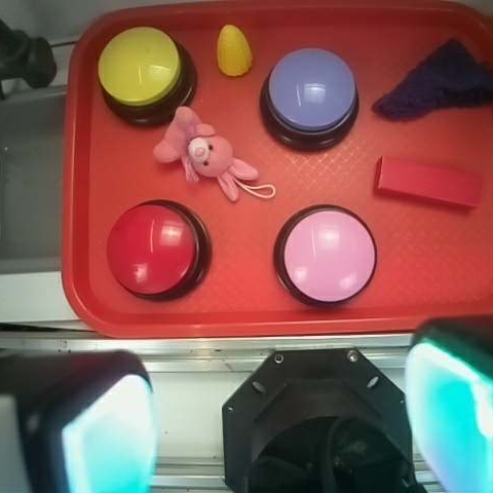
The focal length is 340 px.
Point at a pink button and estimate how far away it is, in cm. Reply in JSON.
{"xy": [325, 255], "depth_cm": 27.3}
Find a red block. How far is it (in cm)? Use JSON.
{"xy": [428, 182], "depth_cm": 29.6}
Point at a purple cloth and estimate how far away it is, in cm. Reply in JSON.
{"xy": [443, 80], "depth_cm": 30.0}
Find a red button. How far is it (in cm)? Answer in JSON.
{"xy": [155, 249], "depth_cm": 26.7}
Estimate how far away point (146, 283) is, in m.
0.27
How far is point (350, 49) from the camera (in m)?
0.31
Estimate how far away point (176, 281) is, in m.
0.27
